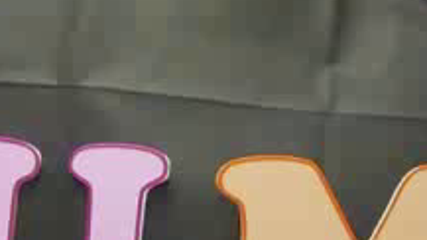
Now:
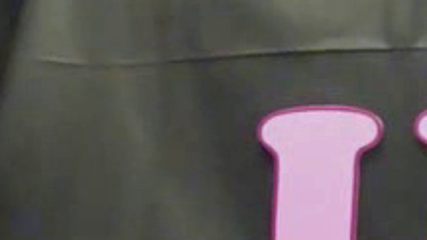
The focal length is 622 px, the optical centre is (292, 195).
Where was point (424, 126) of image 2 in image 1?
[78, 163]
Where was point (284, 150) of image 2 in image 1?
out of view
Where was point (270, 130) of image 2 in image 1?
out of view
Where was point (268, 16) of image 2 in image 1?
out of view
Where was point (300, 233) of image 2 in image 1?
out of view
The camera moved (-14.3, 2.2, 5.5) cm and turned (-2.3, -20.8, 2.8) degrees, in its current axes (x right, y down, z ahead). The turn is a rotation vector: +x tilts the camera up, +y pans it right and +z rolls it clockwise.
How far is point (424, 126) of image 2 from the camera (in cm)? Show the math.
Match in image 1: (78, 163)
Lens distortion: too large to triangulate
Depth ≈ 70.5 cm
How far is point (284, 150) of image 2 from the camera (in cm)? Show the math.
Match in image 1: out of view, so can't triangulate
Depth ≈ 75.5 cm
